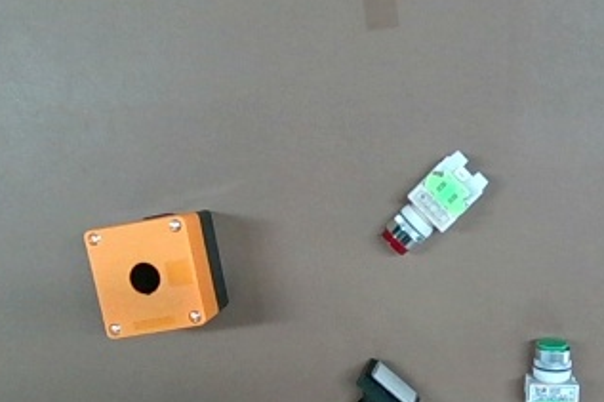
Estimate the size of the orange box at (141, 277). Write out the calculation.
Actual size ~ 8.6 cm
Endpoints: (96, 287), (219, 262)
Size in pixels = sqrt((219 - 96)**2 + (287 - 262)**2) = 126 px
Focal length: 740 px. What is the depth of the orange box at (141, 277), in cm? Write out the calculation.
Distance = focal length * actual size / size in pixels = 740 * 8.6 / 126 = 50.5 cm
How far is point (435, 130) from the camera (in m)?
0.545
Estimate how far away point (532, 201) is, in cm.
55.2
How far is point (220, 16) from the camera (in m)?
0.534
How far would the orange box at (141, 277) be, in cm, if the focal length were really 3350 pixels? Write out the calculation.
Distance = focal length * actual size / size in pixels = 3350 * 8.6 / 126 = 228.7 cm
